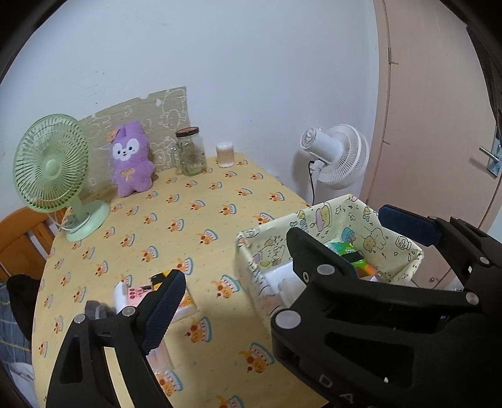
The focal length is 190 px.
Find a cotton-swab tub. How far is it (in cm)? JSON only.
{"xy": [225, 154], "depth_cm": 57.8}
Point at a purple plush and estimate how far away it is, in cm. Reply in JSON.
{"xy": [130, 158], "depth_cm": 45.7}
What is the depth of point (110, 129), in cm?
44.5
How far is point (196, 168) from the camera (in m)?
0.564
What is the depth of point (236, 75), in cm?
53.8
